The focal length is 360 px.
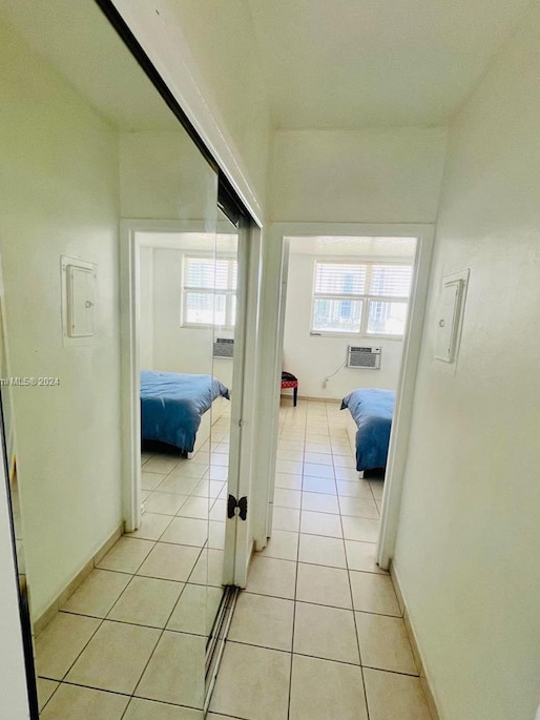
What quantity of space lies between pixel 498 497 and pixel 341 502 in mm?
2091

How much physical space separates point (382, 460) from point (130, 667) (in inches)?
111

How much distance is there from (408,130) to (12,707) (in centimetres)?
258

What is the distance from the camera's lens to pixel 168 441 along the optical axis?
4.41ft

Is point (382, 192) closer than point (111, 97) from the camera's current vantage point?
No

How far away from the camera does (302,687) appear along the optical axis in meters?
1.46

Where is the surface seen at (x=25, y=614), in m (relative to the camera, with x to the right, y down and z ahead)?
(-0.31, 0.33, 0.42)

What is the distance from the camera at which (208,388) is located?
5.70 feet

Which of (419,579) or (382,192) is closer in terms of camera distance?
(419,579)

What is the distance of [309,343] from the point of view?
6423mm

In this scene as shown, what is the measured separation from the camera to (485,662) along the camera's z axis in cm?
108

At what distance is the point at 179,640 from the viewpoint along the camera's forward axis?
47.5 inches

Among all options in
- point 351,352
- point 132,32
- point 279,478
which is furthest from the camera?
point 351,352

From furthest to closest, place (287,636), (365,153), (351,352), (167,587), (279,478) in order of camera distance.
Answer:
(351,352) → (279,478) → (365,153) → (287,636) → (167,587)

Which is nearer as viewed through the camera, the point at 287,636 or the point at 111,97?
the point at 111,97

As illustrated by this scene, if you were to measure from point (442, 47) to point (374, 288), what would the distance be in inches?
188

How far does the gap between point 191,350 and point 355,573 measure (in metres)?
1.78

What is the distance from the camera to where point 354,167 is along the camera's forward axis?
212cm

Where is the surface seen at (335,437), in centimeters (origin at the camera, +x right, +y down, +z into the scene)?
(88, 108, 480)

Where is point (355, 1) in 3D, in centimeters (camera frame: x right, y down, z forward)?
(29, -121, 131)

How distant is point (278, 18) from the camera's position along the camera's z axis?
138cm

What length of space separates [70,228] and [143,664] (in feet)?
4.22

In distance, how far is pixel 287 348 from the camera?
644 cm
